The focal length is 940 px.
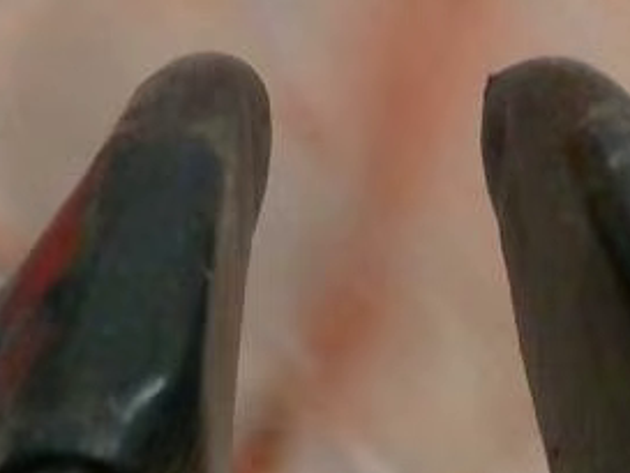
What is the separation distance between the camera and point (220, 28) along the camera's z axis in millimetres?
228

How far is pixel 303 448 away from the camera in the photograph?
0.320 m

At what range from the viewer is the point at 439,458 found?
0.969 ft

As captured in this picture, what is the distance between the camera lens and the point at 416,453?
0.298 meters

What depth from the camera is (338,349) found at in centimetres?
28.2

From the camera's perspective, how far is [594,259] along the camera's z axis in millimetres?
67
